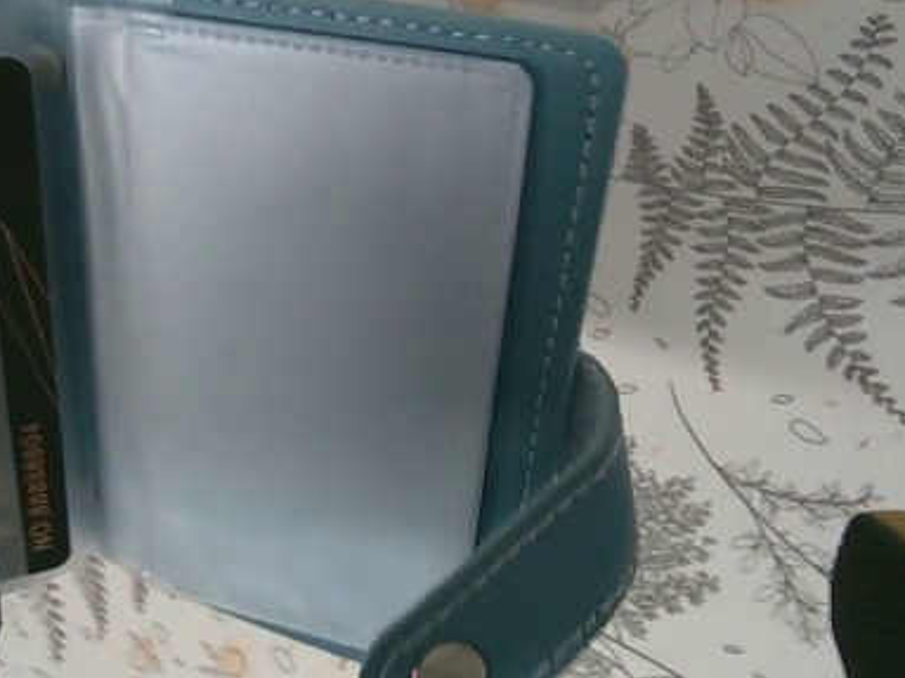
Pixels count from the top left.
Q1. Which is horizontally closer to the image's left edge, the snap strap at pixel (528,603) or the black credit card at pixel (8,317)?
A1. the black credit card

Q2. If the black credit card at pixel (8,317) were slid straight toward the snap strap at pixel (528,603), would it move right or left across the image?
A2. right

